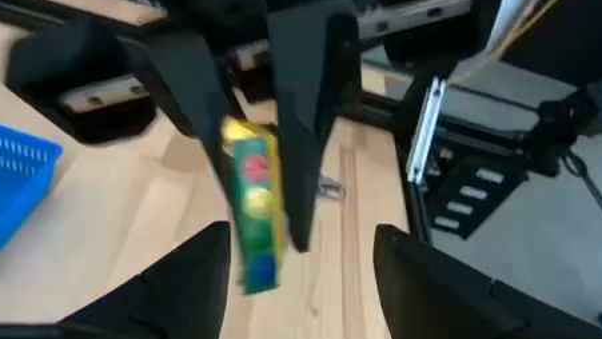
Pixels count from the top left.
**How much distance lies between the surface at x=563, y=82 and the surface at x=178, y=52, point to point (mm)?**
The estimated distance from the surface at x=178, y=52 to the surface at x=563, y=82 is 3867 mm.

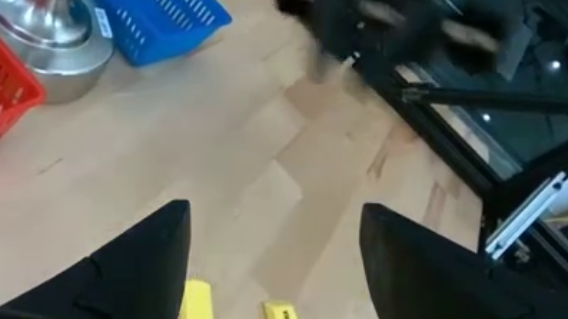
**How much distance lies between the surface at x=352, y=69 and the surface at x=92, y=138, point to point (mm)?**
The estimated distance from the surface at x=92, y=138 to the surface at x=352, y=69 is 473 mm.

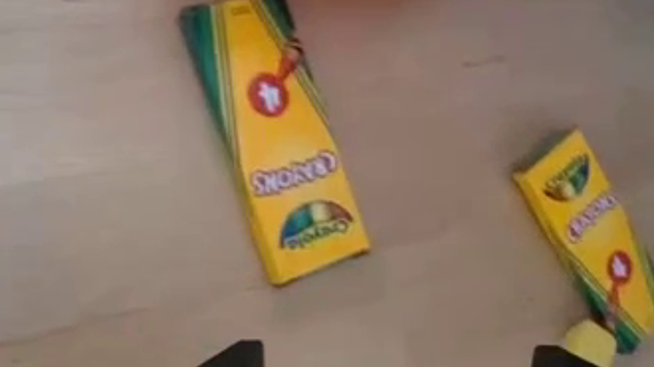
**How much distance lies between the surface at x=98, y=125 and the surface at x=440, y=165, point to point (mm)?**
The estimated distance from the surface at x=440, y=165 to the surface at x=98, y=125 is 131 mm.

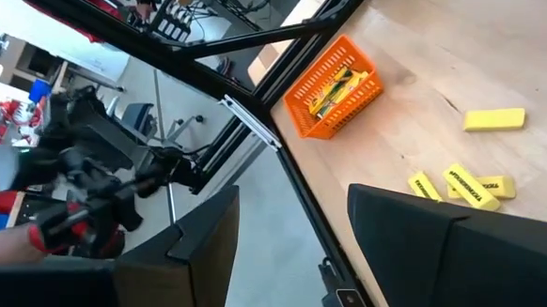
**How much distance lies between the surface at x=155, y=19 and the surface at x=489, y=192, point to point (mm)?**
The estimated distance from the surface at x=489, y=192 to the surface at x=155, y=19 is 1927 mm.

